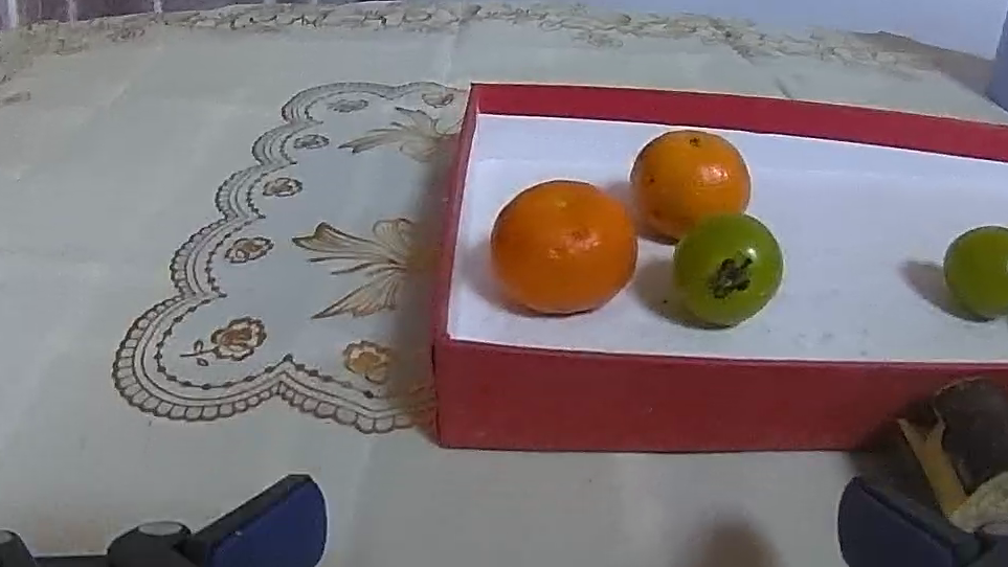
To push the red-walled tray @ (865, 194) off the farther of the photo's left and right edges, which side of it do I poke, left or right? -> right
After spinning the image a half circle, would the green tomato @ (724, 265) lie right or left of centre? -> left
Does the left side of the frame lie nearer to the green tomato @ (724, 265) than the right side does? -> no
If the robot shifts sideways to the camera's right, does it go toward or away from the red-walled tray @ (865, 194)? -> toward
